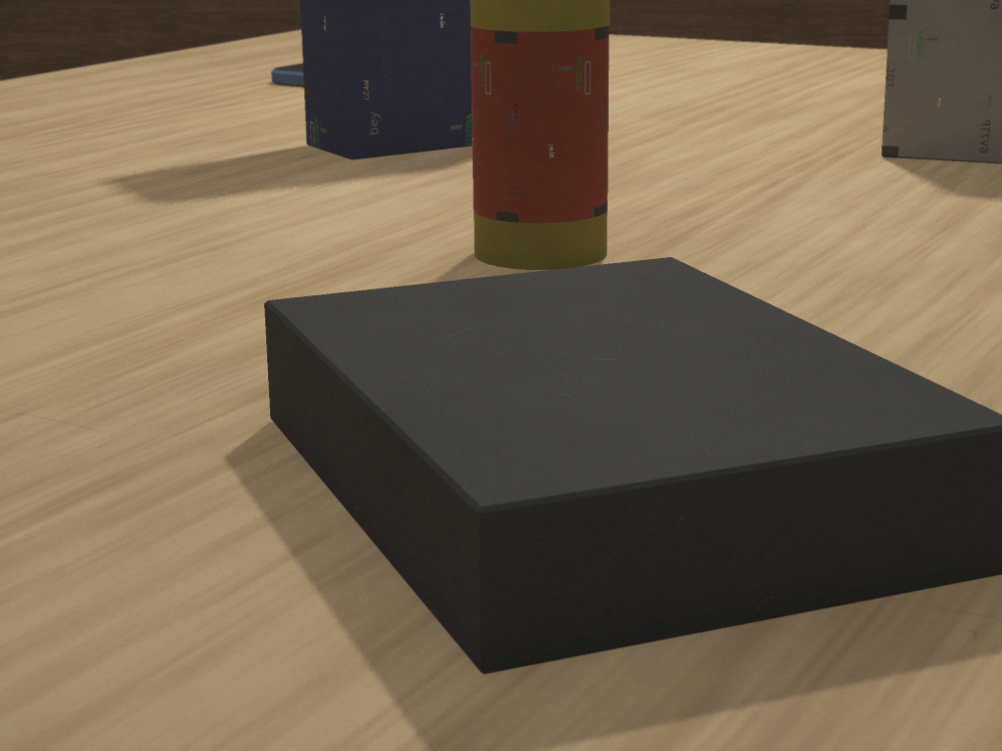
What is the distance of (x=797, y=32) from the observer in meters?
3.21

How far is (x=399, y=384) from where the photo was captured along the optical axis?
0.34 meters

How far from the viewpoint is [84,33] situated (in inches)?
125.00

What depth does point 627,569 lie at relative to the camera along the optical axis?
11.32 inches

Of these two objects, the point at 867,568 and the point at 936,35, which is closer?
the point at 867,568

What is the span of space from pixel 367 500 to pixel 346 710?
6.9 cm

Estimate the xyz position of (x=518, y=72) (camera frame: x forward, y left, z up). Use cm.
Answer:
(52.5, -0.5, 9.2)

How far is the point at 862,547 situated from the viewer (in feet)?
1.00

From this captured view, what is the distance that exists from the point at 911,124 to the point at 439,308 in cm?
38.1

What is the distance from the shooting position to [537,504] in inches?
10.93

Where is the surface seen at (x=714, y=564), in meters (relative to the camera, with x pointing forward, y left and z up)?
(0.294, -0.036, -0.032)

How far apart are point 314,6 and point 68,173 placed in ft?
0.41

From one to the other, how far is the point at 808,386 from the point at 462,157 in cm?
41.5

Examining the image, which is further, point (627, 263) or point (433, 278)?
point (433, 278)

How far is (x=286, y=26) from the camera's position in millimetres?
3182

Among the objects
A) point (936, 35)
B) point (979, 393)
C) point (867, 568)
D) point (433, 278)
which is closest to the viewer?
point (867, 568)

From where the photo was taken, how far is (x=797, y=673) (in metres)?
0.28

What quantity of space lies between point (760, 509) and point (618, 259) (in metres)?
0.27

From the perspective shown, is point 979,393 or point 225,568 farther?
point 979,393

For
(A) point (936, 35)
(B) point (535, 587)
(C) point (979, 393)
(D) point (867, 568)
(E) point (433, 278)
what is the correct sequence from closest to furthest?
(B) point (535, 587), (D) point (867, 568), (C) point (979, 393), (E) point (433, 278), (A) point (936, 35)

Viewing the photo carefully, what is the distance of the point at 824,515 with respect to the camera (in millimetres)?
299

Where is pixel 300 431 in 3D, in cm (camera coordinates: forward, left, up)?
(37.9, 4.4, -1.2)

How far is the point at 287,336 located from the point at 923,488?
14.6 cm
